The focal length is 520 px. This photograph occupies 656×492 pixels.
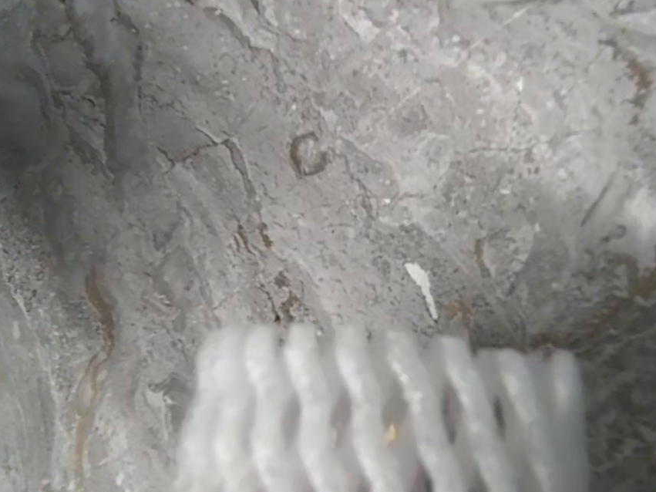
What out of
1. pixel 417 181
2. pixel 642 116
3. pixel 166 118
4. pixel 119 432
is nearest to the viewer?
pixel 642 116

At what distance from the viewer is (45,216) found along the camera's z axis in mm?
211

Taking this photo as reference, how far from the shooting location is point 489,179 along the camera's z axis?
11.7cm

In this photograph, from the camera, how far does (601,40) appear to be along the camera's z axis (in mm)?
112

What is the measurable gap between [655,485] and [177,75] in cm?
17.5

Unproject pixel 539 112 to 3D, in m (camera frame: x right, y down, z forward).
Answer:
(0.048, -0.027, 0.115)

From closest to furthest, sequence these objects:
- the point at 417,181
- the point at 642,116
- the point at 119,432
the point at 642,116 → the point at 417,181 → the point at 119,432

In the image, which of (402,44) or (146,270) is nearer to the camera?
(402,44)

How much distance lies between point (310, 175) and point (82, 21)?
5.47 inches

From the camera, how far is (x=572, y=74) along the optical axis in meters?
0.113

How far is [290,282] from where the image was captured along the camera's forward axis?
14.0 centimetres

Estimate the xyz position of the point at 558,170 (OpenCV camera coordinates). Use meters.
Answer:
(0.050, -0.015, 0.109)

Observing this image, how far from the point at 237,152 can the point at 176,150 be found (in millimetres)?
27

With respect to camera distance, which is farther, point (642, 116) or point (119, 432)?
point (119, 432)

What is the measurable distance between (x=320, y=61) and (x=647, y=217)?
9.5 cm

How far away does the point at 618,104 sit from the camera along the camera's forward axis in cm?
10.6

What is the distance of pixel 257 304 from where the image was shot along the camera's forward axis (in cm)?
14.5

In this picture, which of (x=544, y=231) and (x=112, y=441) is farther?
(x=112, y=441)

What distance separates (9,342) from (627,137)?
215 millimetres

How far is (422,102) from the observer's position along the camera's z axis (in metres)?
0.132

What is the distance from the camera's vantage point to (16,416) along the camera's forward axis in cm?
19.2

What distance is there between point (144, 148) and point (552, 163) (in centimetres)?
13.5

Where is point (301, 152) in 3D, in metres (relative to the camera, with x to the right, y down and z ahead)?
(-0.007, -0.023, 0.149)
